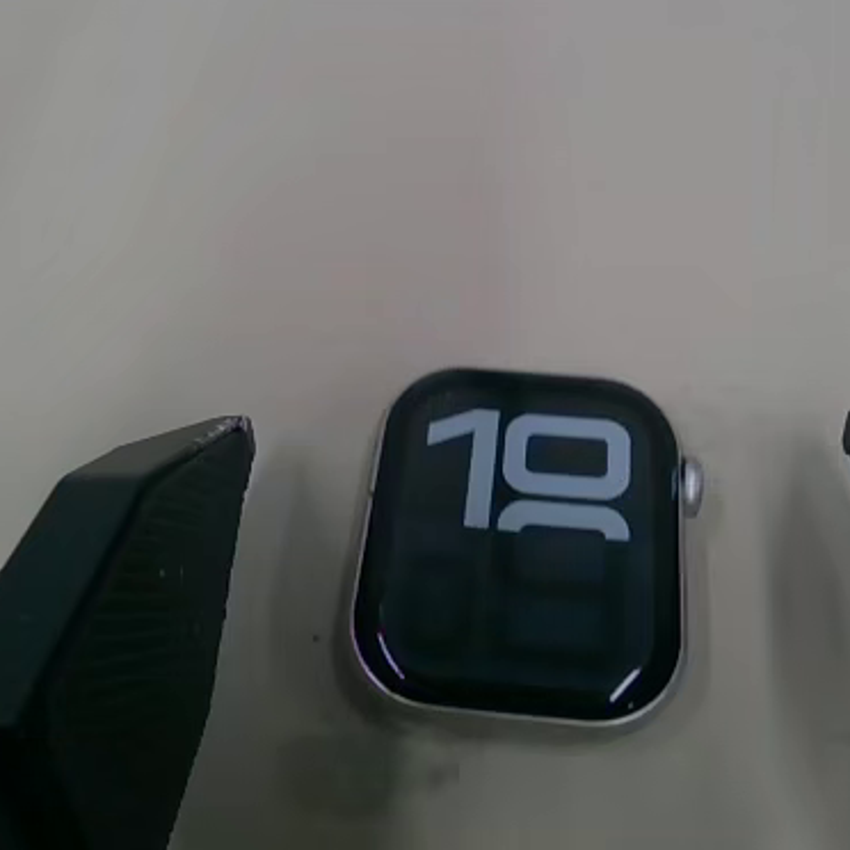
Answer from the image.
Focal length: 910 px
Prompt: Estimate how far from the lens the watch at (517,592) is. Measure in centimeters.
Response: 9.8 cm

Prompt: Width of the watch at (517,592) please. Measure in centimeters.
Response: 3.6 cm

